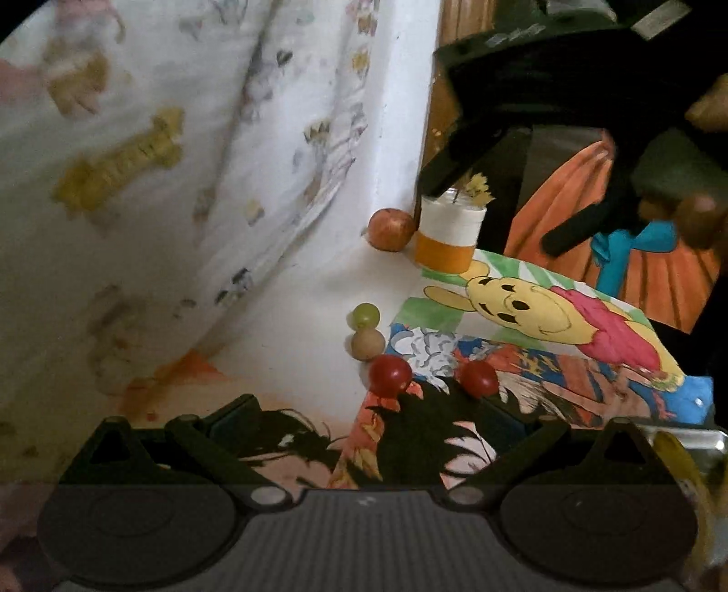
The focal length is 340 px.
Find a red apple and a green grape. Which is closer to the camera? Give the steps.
Red apple: pixel (390, 229), depth ≈ 44.3 cm
Green grape: pixel (365, 315), depth ≈ 29.4 cm
Comparison: 29.4 < 44.3
Answer: green grape
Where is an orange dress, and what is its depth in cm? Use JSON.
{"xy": [637, 255], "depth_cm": 56.4}
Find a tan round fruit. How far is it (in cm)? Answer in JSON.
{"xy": [367, 345], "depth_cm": 25.9}
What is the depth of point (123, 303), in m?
0.129
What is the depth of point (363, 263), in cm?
42.2
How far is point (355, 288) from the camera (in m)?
0.367
